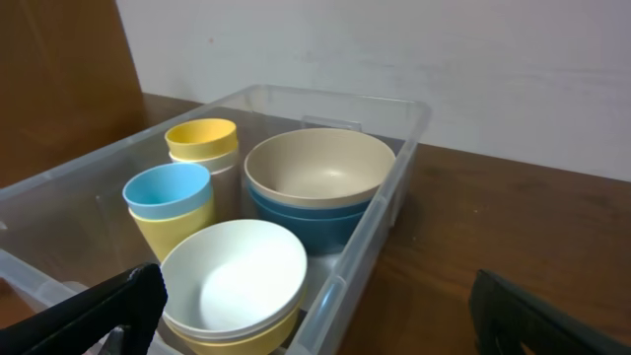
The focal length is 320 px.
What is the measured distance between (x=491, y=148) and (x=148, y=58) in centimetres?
94.7

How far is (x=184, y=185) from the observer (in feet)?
1.087

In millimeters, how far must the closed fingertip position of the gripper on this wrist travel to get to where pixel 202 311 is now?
221

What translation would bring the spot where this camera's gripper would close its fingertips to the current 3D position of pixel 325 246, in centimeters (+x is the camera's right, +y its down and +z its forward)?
(1.4, 3.7, 23.6)

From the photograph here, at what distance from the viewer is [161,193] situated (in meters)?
0.328

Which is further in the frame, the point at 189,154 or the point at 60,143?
the point at 60,143

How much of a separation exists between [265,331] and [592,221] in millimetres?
431

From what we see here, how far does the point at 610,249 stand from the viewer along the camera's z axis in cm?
35.7

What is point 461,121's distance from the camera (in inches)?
22.25

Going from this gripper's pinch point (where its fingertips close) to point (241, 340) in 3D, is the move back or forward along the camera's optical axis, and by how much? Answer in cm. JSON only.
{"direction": "forward", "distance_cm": 12.0}

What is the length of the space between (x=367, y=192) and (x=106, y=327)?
0.247m

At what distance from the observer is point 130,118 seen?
0.811 meters

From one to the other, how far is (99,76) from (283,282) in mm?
949

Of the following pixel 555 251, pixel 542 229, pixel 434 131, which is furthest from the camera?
pixel 434 131

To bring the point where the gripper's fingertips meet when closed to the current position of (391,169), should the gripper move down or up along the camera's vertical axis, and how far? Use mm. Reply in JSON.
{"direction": "up", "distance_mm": 40}

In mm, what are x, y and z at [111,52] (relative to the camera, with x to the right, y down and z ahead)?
(-593, -365, 937)

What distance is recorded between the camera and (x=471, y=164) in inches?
21.41

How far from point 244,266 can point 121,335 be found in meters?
0.232

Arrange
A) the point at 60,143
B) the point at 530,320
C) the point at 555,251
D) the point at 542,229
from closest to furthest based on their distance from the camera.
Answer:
the point at 530,320 → the point at 555,251 → the point at 542,229 → the point at 60,143

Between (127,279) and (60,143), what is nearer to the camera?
(127,279)

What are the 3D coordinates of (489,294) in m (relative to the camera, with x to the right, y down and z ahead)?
(0.046, 0.031, 0.082)

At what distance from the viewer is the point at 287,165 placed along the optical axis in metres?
0.427

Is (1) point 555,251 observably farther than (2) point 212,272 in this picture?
Yes

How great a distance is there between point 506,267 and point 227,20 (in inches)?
28.57

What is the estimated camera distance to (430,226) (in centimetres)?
40.8

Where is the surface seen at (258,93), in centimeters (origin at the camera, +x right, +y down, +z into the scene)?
(-8.0, -12.3, 47.4)

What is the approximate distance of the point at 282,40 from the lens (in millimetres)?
681
